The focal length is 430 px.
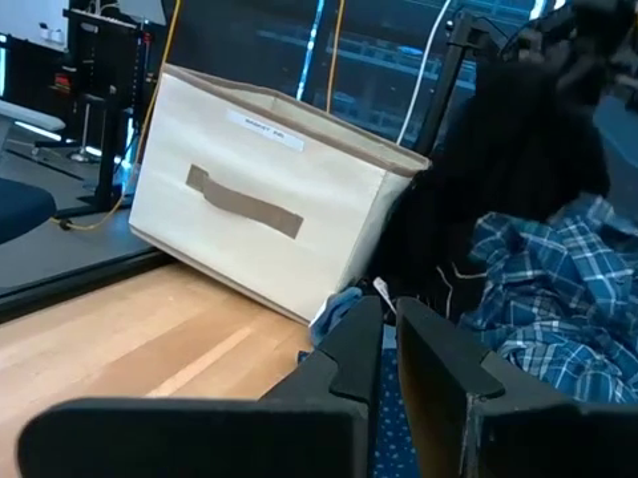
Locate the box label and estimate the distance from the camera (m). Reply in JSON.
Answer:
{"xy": [267, 129], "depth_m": 0.458}

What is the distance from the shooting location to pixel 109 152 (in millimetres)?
2721

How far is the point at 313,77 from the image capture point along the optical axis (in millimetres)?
3402

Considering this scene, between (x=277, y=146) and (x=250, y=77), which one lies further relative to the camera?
(x=250, y=77)

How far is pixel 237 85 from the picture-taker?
630 mm

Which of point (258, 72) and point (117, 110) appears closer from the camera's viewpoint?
point (117, 110)

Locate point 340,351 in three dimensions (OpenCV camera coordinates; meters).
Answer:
(0.004, 0.019, 0.073)

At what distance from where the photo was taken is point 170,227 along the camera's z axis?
1.773 ft

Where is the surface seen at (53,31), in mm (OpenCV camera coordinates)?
(-2262, -1779, 3787)

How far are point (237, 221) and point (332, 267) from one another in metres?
0.124

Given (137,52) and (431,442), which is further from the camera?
(137,52)

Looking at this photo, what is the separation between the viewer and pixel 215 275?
1.741ft

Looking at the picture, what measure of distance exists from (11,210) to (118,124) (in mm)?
1441

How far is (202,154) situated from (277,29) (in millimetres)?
3278

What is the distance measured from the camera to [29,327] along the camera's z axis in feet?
1.260

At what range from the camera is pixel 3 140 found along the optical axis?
64.31 inches

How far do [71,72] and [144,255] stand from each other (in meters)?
2.504

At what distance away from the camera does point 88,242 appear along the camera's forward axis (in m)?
2.391
